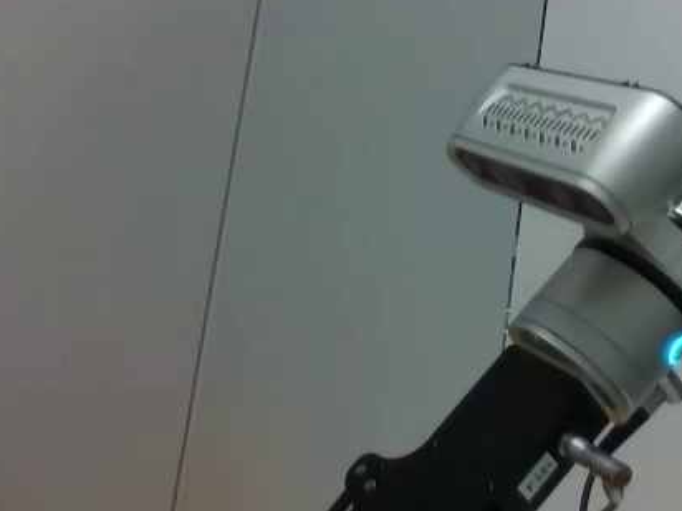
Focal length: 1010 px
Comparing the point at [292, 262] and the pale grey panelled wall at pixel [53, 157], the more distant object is the point at [292, 262].
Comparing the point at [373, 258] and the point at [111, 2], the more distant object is the point at [373, 258].
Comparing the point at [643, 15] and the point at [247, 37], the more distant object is the point at [643, 15].
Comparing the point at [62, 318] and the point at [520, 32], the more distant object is the point at [520, 32].
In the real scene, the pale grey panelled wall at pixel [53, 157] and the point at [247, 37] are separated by 0.170 m, point to point.
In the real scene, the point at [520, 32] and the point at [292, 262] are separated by 0.395 m, point to point.
